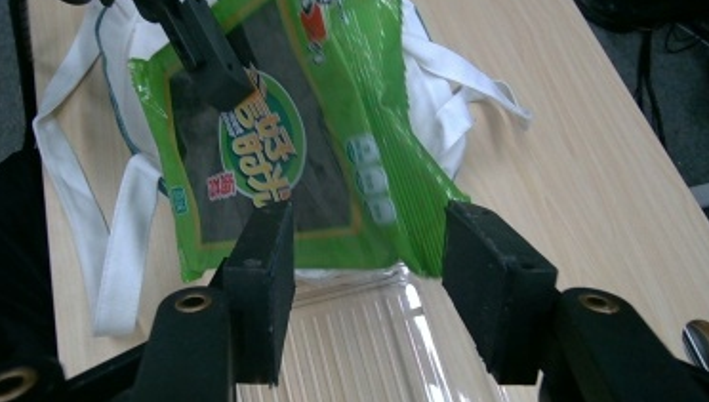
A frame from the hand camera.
Query: How far back from the lens is the spot at pixel (694, 256)?
Options: 23 centimetres | 12 centimetres | 7 centimetres | 42 centimetres
Result: 42 centimetres
Query: What is the true 3D distance from the spot at pixel (694, 256) to the spot at pixel (471, 136)?
Options: 25 centimetres | 11 centimetres | 5 centimetres
Result: 25 centimetres
Query: camera to the spot at pixel (511, 164) distance pls
Options: 20 centimetres | 42 centimetres
Result: 42 centimetres
Query: From the viewpoint of this shot, is the spot at pixel (347, 130) under 7 centimetres away?
Options: Yes | No
Result: No
Query: If I'm looking through this camera, how far away is the spot at pixel (656, 147)?
Options: 10 centimetres | 46 centimetres | 22 centimetres
Result: 46 centimetres
